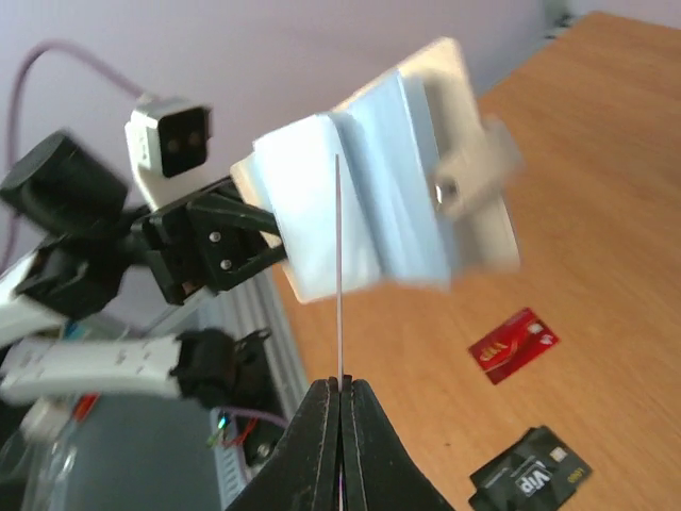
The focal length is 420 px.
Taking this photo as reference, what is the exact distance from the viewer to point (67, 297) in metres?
0.350

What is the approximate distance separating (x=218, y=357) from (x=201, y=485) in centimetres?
21.0

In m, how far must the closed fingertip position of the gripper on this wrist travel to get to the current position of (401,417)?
0.428

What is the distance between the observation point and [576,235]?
49.1 cm

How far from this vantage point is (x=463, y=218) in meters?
0.219

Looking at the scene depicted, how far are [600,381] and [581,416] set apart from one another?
0.039m

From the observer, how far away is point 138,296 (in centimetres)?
81.4

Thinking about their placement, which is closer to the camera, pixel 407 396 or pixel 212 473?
pixel 407 396

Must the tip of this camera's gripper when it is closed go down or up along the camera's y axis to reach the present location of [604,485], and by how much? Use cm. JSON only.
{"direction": "down", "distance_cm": 16.7}

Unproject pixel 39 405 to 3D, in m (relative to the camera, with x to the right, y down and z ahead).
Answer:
(-0.594, 0.304, 0.825)

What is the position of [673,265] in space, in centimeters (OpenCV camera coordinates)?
(34.0, 1.3, 41.9)

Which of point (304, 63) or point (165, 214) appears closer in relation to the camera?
point (165, 214)

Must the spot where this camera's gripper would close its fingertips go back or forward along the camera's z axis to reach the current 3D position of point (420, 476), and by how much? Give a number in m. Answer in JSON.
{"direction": "back", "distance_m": 0.040}

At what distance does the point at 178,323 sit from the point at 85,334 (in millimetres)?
162

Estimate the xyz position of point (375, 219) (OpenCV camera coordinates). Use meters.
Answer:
(0.022, -0.019, 0.241)

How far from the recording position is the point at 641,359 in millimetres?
391

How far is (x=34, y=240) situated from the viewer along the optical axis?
2.003ft

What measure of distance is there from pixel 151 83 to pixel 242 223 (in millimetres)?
452

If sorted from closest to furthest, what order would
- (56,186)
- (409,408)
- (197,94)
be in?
(56,186) < (409,408) < (197,94)

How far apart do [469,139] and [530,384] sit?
32.3 centimetres

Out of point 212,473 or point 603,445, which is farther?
point 212,473

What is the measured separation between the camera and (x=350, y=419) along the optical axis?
0.243 feet

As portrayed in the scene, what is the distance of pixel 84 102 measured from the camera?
589 mm

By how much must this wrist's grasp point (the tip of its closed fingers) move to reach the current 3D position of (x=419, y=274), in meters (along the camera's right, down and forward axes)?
(0.046, -0.022, 0.140)

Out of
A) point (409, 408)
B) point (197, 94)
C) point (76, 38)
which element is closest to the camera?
point (409, 408)

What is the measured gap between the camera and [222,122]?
0.668m

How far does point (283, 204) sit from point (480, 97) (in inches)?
23.15
